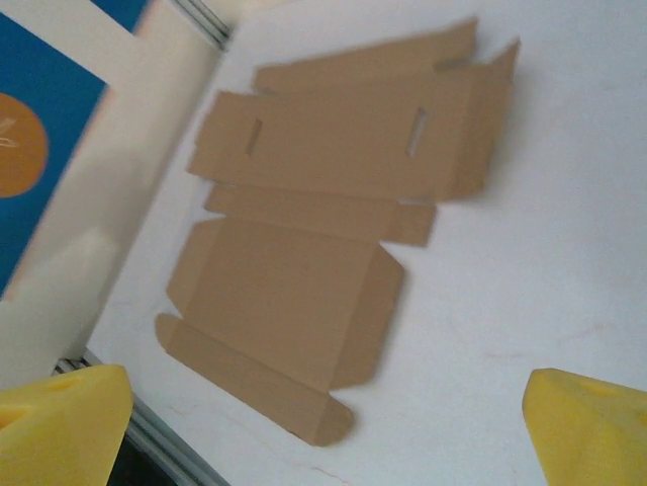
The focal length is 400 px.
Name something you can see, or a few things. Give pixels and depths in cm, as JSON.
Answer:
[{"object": "whole paper box", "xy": [324, 203], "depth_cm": 48.5}]

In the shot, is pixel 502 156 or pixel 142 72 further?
pixel 142 72

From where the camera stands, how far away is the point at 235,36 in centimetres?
78.8

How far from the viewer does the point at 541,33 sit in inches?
15.68

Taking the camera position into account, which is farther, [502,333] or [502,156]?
[502,156]

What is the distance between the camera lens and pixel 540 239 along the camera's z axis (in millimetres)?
330

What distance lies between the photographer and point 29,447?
2.52 inches

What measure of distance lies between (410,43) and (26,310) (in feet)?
2.419

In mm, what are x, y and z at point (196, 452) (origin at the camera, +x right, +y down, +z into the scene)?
(-146, 244, 460)

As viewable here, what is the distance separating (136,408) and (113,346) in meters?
0.135

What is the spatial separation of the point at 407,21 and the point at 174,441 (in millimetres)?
610

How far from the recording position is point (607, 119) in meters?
0.333

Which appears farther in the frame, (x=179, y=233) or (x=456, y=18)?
(x=179, y=233)

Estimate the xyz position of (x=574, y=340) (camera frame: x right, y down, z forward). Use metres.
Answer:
(0.187, 0.072, 0.291)

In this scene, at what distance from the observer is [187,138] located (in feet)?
2.443

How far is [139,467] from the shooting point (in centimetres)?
49.3

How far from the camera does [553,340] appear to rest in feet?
0.980

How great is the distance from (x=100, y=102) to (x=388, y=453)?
736 millimetres
